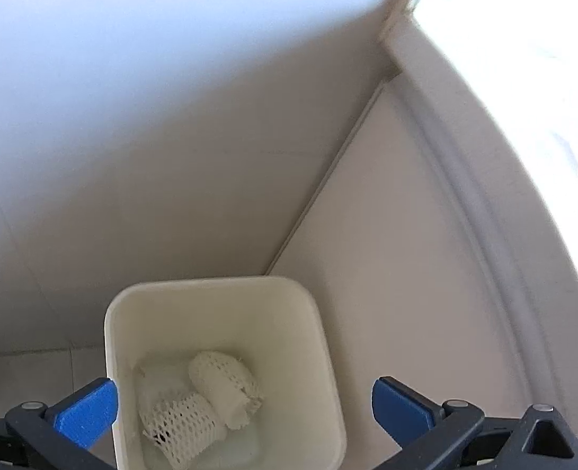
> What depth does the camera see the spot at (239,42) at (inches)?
11.8 in
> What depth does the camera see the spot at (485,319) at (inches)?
10.8 in
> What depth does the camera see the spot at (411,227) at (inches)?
14.2 in
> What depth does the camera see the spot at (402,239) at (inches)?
14.6 in
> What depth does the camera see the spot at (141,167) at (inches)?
15.4 in
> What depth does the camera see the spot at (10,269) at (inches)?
17.8 in
